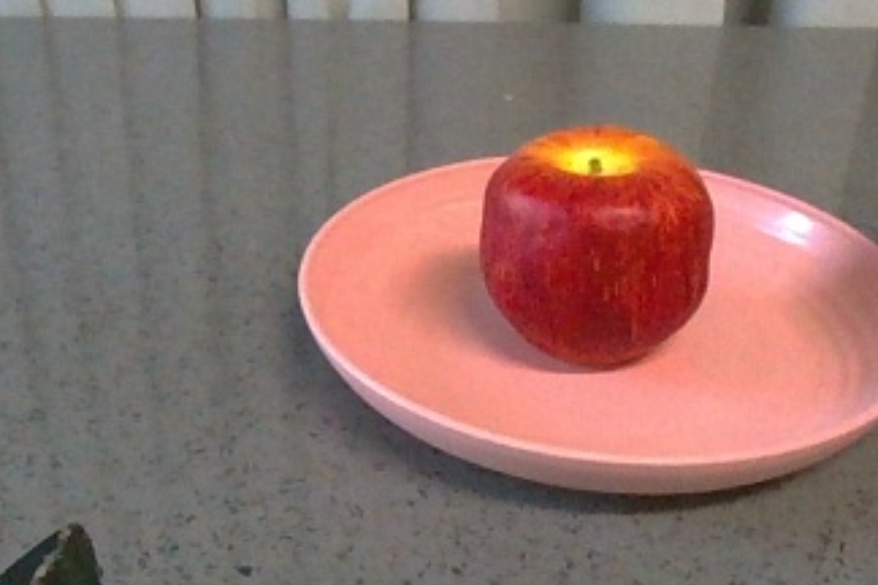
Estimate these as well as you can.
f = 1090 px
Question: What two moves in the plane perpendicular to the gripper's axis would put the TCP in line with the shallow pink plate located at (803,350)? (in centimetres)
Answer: 10.9 to the right / 11.5 down

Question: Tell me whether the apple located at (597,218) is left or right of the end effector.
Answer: right

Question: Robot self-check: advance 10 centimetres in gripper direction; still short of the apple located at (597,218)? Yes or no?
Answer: Yes

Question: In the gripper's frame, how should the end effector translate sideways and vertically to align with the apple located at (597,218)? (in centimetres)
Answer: 3.6 to the right / 5.8 down

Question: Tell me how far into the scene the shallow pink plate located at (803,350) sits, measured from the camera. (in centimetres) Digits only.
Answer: 34.8

